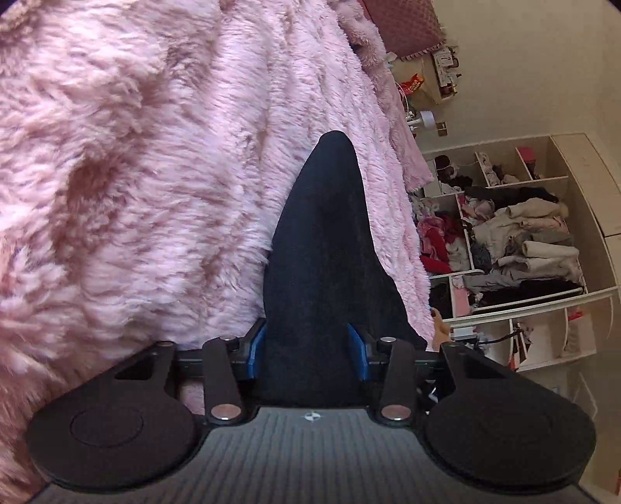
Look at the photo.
Q: Find the open wardrobe and give the pixel.
A: [523, 232]
Q: Find a pink furry blanket. Give the pixel, then the depth in feet.
A: [155, 174], 0.3 ft
